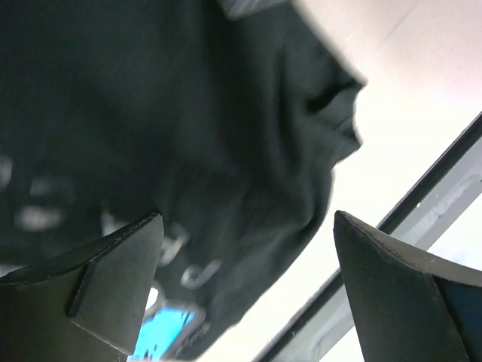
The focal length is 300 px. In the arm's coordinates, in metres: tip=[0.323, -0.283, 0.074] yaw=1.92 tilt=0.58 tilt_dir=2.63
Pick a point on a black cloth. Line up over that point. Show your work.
Black cloth: pixel (188, 112)
Spot straight below the gripper: (211, 175)
Error right in the picture ≈ -0.014 m
Error up in the picture ≈ 0.047 m
Picture right, in the arm's axes = (cos(yaw), sin(yaw)) = (cos(1.92), sin(1.92)) = (-0.342, 0.940)
Picture up, in the arm's axes = (-sin(yaw), cos(yaw)) = (-0.940, -0.342)
Move = error right × picture right + error up × picture up = -0.014 × (-0.342, 0.940) + 0.047 × (-0.940, -0.342) = (-0.039, -0.029) m
Target = tip + move = (0.323, -0.283) + (-0.039, -0.029) = (0.284, -0.312) m
Length of the move = √((-0.039)² + (-0.029)²) = 0.049 m
Lined up before the move (within 0.02 m)? 0.049 ≥ 0.02, so no
